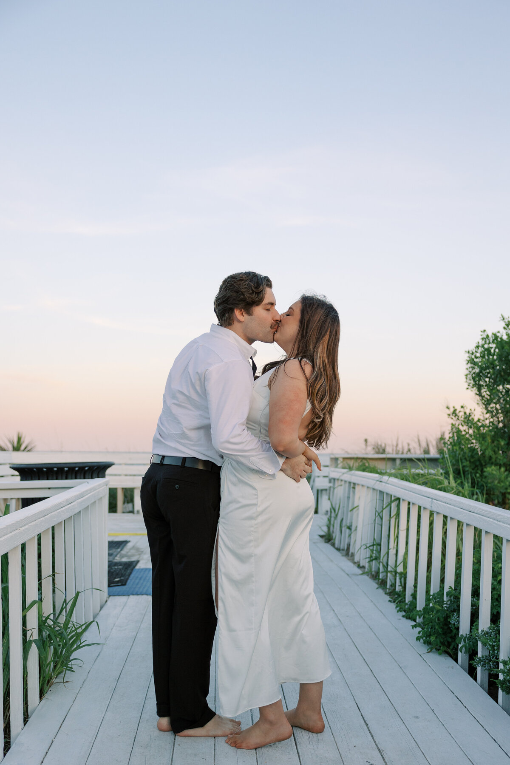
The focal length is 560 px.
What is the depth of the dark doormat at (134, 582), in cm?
434.0
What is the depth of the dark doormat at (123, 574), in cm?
485.5
